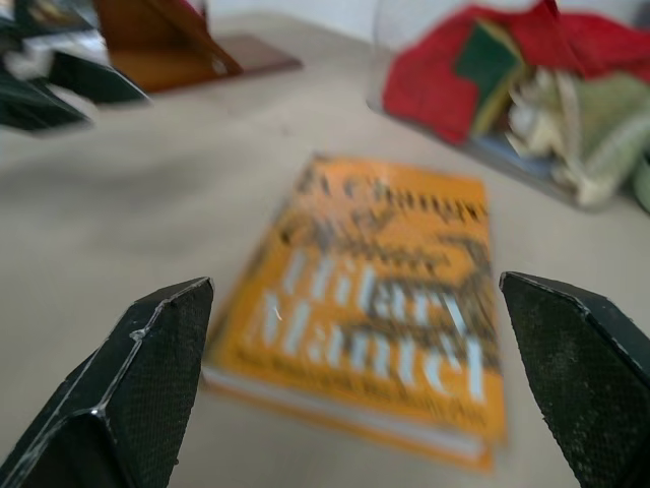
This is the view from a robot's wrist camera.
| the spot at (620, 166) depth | 37 centimeters |
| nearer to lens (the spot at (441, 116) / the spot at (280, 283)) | The spot at (280, 283) |
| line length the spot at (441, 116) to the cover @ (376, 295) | 29 centimeters |
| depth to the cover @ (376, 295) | 24 centimeters |
